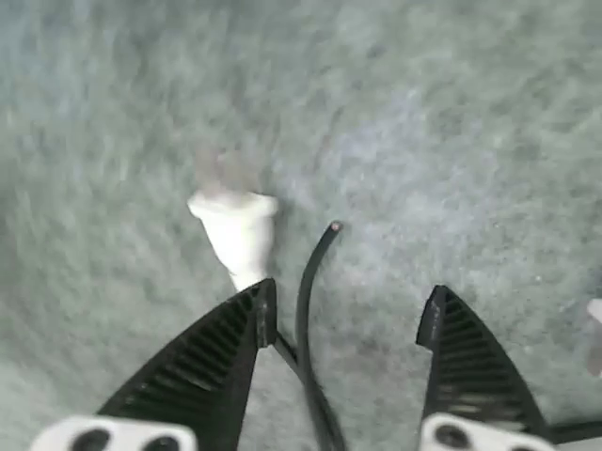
Q1. i need the depth for the point at 567,363
Give it in centimeters.
A1. The image puts the point at 567,363 at a depth of 13.8 cm.

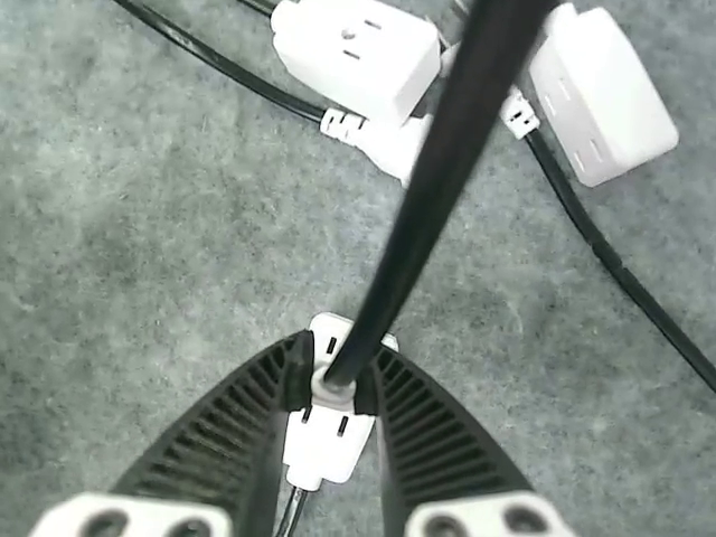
Q2. i need the depth for the white plug located at 323,432
Give it in centimeters.
A2. The image puts the white plug located at 323,432 at a depth of 16.4 cm.

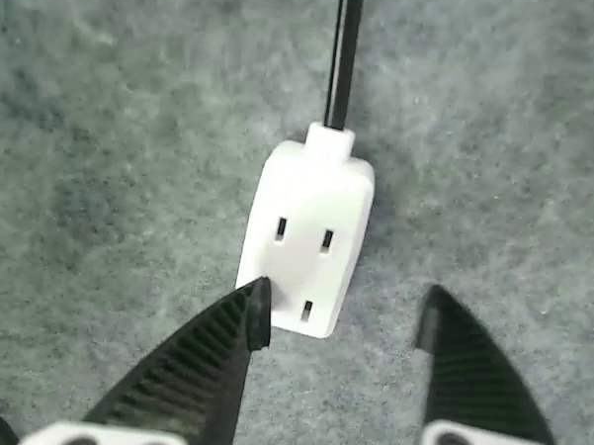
Q3. i need the depth for the point at 551,307
Give it in centimeters.
A3. The image puts the point at 551,307 at a depth of 14.3 cm.

